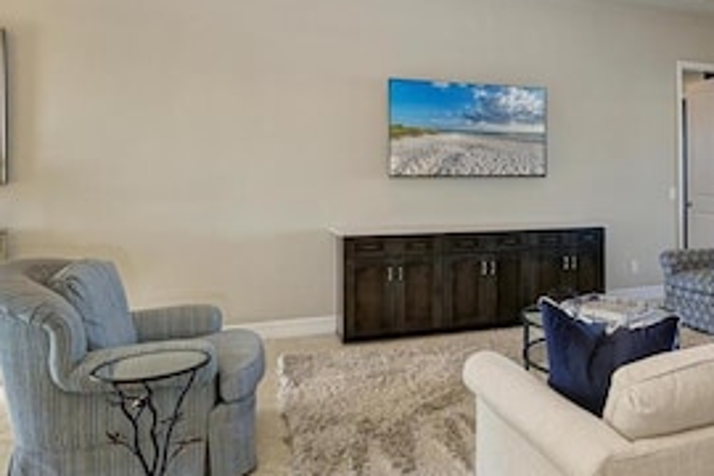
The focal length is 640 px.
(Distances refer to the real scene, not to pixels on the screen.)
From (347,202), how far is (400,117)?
818mm

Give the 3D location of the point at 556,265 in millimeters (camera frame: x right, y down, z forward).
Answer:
(1723, 236, 5235)

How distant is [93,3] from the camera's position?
5.00m

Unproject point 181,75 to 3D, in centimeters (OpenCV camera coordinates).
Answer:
(-119, -123, 512)

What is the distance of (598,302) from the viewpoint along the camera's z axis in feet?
12.7

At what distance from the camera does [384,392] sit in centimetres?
390

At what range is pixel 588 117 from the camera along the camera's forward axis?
5669 millimetres

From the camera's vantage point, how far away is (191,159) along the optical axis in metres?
5.22

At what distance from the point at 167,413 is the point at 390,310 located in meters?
2.33

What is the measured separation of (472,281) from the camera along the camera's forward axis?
5141 millimetres

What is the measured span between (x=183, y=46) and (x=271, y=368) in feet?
7.97

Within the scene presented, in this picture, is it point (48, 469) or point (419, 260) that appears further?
point (419, 260)

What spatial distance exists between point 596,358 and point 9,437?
10.5ft

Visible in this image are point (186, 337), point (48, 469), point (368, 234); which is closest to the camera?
point (48, 469)

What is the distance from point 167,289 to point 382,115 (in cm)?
205

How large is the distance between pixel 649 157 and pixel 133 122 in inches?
175

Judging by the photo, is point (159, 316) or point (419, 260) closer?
point (159, 316)

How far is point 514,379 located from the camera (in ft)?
6.09

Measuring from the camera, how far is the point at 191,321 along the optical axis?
3.63 meters

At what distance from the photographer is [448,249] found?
5.10m

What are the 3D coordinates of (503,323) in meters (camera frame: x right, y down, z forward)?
(1.26, 0.70, 5.25)

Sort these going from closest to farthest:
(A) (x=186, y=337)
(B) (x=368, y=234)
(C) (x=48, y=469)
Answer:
(C) (x=48, y=469)
(A) (x=186, y=337)
(B) (x=368, y=234)

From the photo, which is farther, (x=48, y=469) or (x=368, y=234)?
(x=368, y=234)
